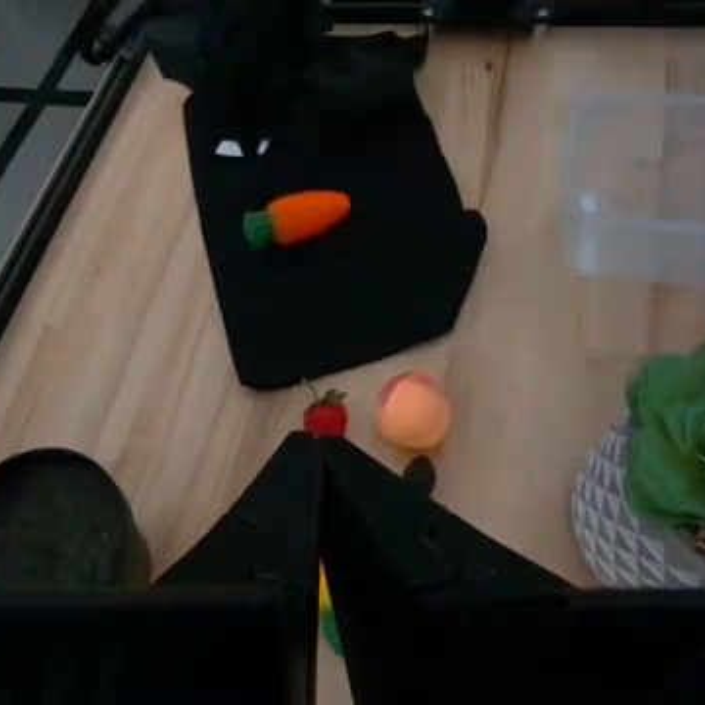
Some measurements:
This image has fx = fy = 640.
(1) In the wrist camera's image, what's the vertical gap between the plant pot near (42, 517) and the gripper's pointing direction? Give it in metres. Roughly is fine.
Solution: 0.17 down
(2) Lateral offset, tool tip to the plant pot near (42, 517)? Give it in metres. Roughly is fine.
Solution: 0.15 to the left
(3) Approach-axis distance from fingertips to the plant pot near (42, 517), please. Give it in metres. Roughly is fine.
Solution: 0.24
